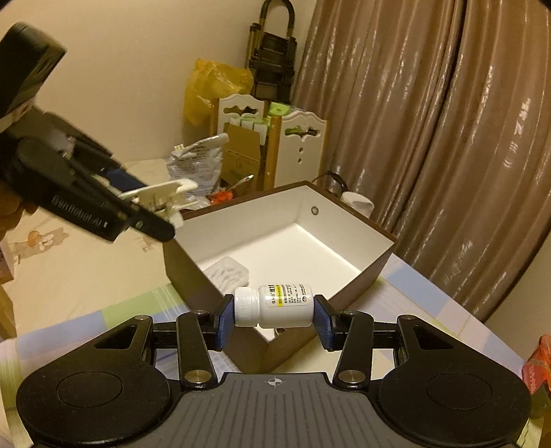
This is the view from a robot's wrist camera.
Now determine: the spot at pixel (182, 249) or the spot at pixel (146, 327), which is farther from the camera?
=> the spot at pixel (182, 249)
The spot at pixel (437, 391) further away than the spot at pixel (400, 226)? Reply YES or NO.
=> NO
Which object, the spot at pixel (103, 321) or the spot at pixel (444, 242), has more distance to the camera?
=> the spot at pixel (444, 242)
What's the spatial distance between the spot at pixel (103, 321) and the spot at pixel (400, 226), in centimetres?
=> ~151.5 centimetres
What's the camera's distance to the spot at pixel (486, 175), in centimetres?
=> ~102.3 centimetres
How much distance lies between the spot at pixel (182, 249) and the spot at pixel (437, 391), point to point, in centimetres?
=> ~31.9 centimetres
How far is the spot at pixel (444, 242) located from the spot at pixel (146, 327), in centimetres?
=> ~158.3 centimetres
